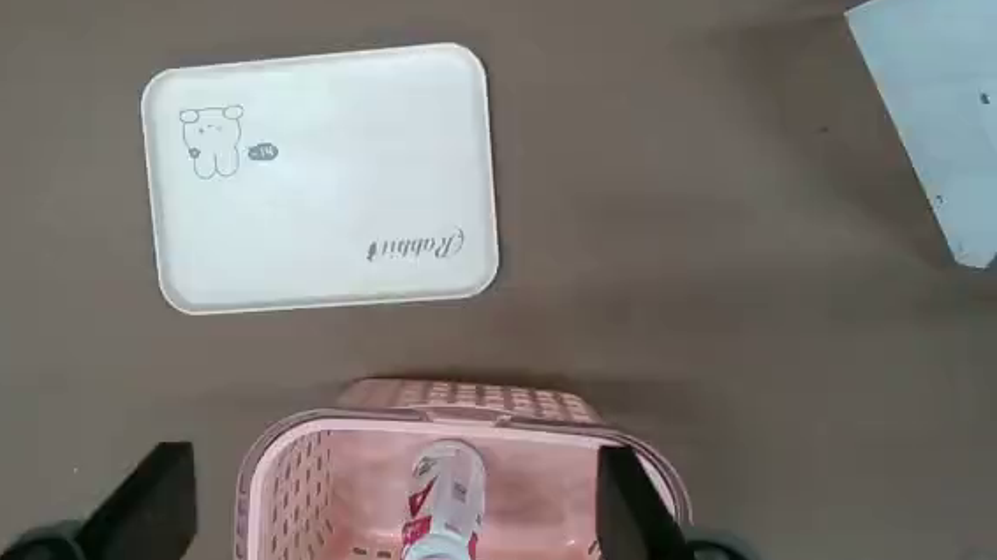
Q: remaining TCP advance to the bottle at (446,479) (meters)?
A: 0.350 meters in the pointing direction.
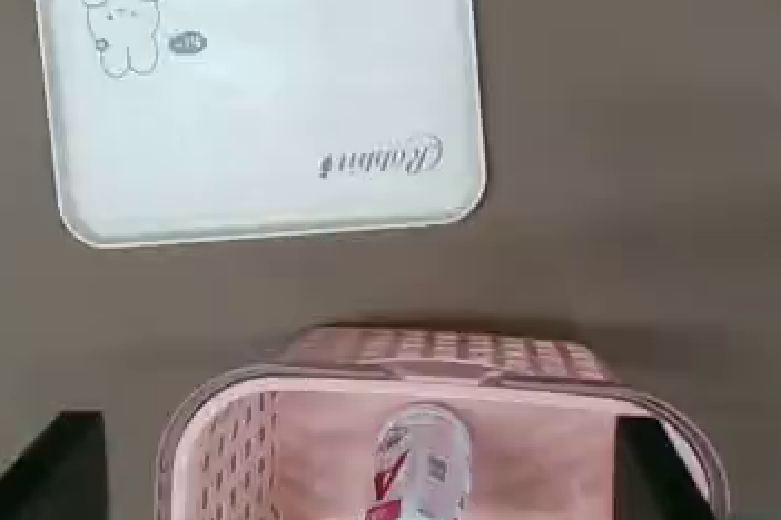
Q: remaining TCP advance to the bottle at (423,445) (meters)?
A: 0.366 meters in the pointing direction.
